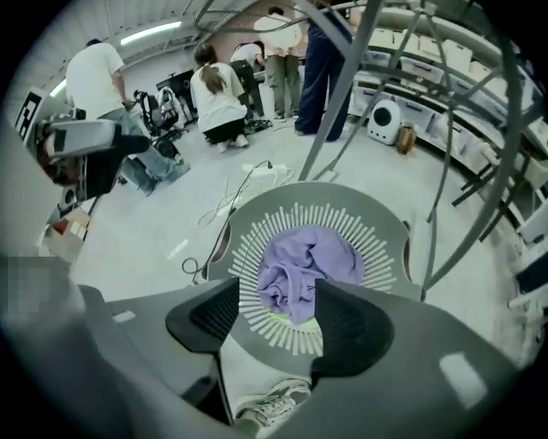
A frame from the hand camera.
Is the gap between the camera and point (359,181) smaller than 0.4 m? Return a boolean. False
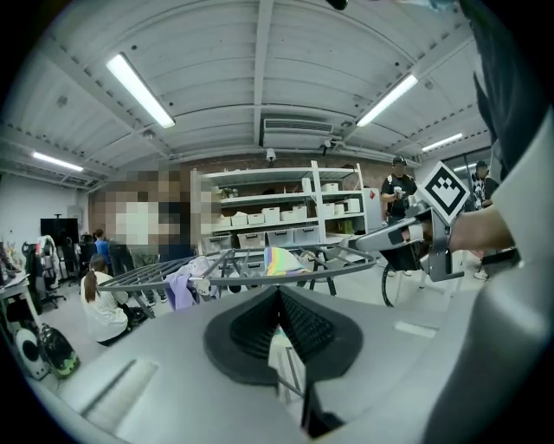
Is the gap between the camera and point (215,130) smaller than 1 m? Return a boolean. False
